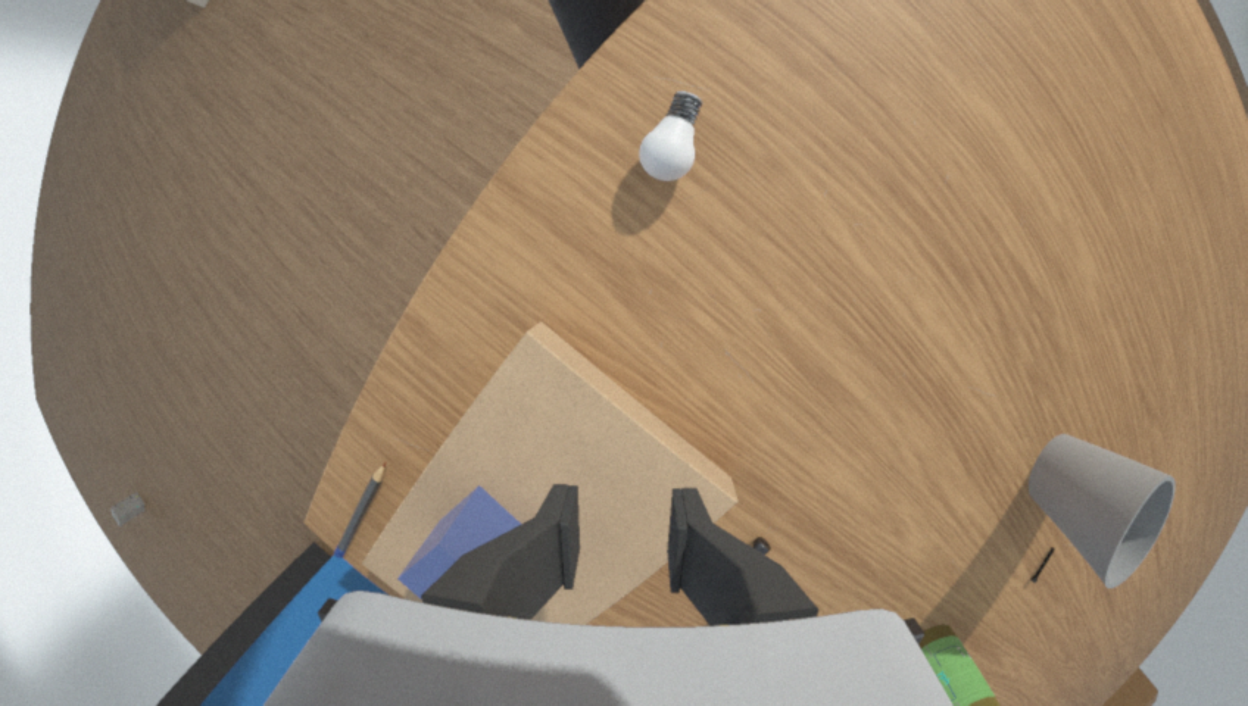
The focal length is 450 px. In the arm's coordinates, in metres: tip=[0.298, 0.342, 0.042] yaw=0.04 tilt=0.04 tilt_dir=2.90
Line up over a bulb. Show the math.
Bulb: at (673, 140)
Where the gripper would land: (637, 395)
Error right in the image ≈ 0.012 m
Error up in the image ≈ 0.120 m
Image right, in the arm's axes = (cos(yaw), sin(yaw)) = (cos(0.04), sin(0.04)) = (0.999, 0.040)
Image up, in the arm's axes = (-sin(yaw), cos(yaw)) = (-0.040, 0.999)
Move = error right × image right + error up × image up = 0.012 × (0.999, 0.040) + 0.120 × (-0.040, 0.999) = (0.007, 0.120) m
Target = tip + move = (0.298, 0.342) + (0.007, 0.120) = (0.305, 0.462) m
Length of the move = √(0.007² + 0.120²) = 0.120 m
Lined up before the move (within 0.02 m)? 0.120 ≥ 0.02, so no
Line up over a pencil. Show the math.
Pencil: at (359, 511)
Where the gripper would land: (637, 395)
Error right in the image ≈ -0.181 m
Error up in the image ≈ -0.092 m
Image right, in the arm's axes = (cos(yaw), sin(yaw)) = (cos(0.04), sin(0.04)) = (0.999, 0.040)
Image up, in the arm's axes = (-sin(yaw), cos(yaw)) = (-0.040, 0.999)
Move = error right × image right + error up × image up = -0.181 × (0.999, 0.040) + (-0.092) × (-0.040, 0.999) = (-0.177, -0.099) m
Target = tip + move = (0.298, 0.342) + (-0.177, -0.099) = (0.121, 0.243) m
Length of the move = √((-0.177)² + (-0.099)²) = 0.203 m
Lined up before the move (within 0.02 m)? 0.203 ≥ 0.02, so no
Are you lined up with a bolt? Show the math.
Bolt: at (1042, 565)
Where the gripper would land: (637, 395)
Error right in the image ≈ 0.364 m
Error up in the image ≈ -0.155 m
Image right, in the arm's axes = (cos(yaw), sin(yaw)) = (cos(0.04), sin(0.04)) = (0.999, 0.040)
Image up, in the arm's axes = (-sin(yaw), cos(yaw)) = (-0.040, 0.999)
Move = error right × image right + error up × image up = 0.364 × (0.999, 0.040) + (-0.155) × (-0.040, 0.999) = (0.370, -0.140) m
Target = tip + move = (0.298, 0.342) + (0.370, -0.140) = (0.668, 0.202) m
Length of the move = √(0.370² + (-0.140)²) = 0.396 m
Lined up (within 0.02 m)? 0.396 ≥ 0.02, so no
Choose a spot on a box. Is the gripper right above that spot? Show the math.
Box: at (545, 444)
Where the gripper would land: (637, 395)
Error right in the image ≈ -0.043 m
Error up in the image ≈ -0.017 m
Image right, in the arm's axes = (cos(yaw), sin(yaw)) = (cos(0.04), sin(0.04)) = (0.999, 0.040)
Image up, in the arm's axes = (-sin(yaw), cos(yaw)) = (-0.040, 0.999)
Move = error right × image right + error up × image up = -0.043 × (0.999, 0.040) + (-0.017) × (-0.040, 0.999) = (-0.042, -0.019) m
Target = tip + move = (0.298, 0.342) + (-0.042, -0.019) = (0.256, 0.323) m
Length of the move = √((-0.042)² + (-0.019)²) = 0.046 m
Lined up (within 0.02 m)? 0.046 ≥ 0.02, so no
